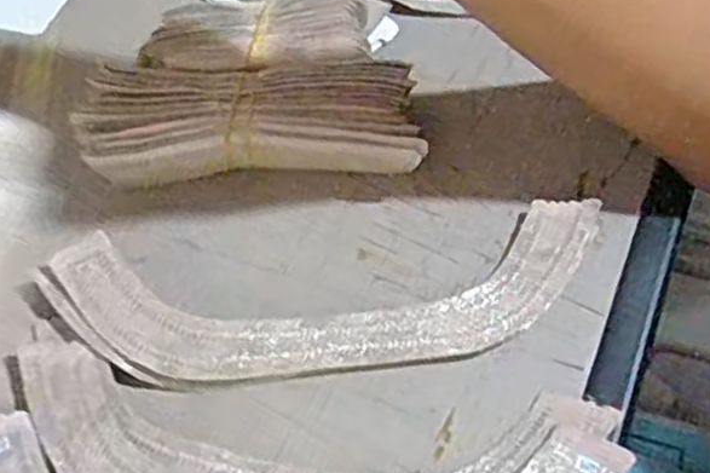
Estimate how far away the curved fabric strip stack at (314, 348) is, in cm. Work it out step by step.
Edge pixels: (36, 282), (592, 244)
Actual size ≈ 22.0 cm
Size in the image = √((592 − 36)² + (282 − 244)²) = 557 px
Focal length ≈ 840 px
Depth = focal length × actual size / size in the image = 840 × 22.0 / 557 = 33.2 cm
